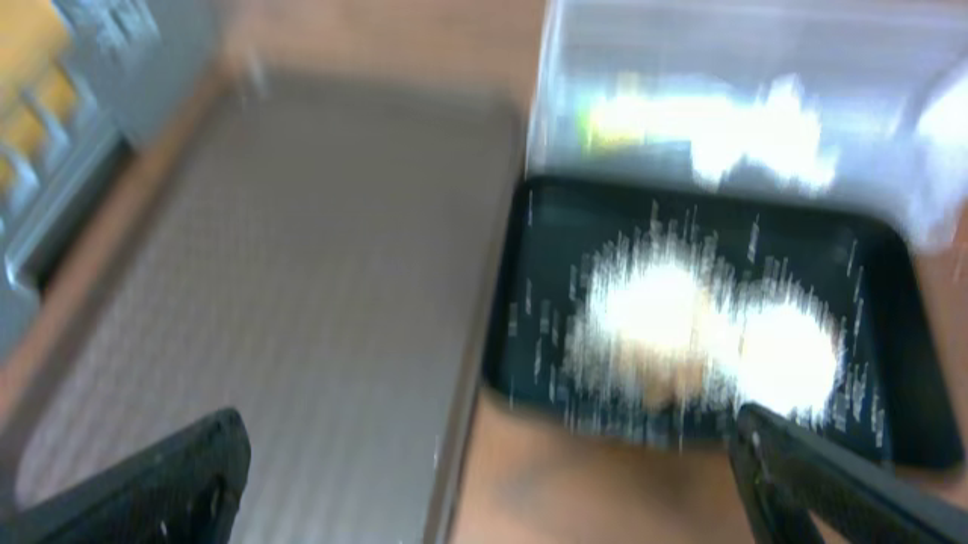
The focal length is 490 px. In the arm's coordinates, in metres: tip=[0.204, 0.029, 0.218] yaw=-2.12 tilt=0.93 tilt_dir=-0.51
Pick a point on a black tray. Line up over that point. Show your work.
Black tray: at (841, 250)
Spot straight below the gripper: (497, 509)
Offset right in the image: about 0.262 m
Offset up in the image: about 0.177 m
Image right, in the arm's axes = (cos(yaw), sin(yaw)) = (cos(-2.12), sin(-2.12)) = (-0.522, -0.853)
Image up, in the arm's axes = (-sin(yaw), cos(yaw)) = (0.853, -0.522)
Move = offset right * image right + offset up * image up = 0.262 * (-0.522, -0.853) + 0.177 * (0.853, -0.522) = (0.014, -0.316) m
New position = tip + move = (0.204, 0.029) + (0.014, -0.316) = (0.218, -0.287) m
Distance to move = sqrt(0.014^2 + (-0.316)^2) = 0.316 m
Already lined up (within 0.02 m)? 0.316 >= 0.02, so no
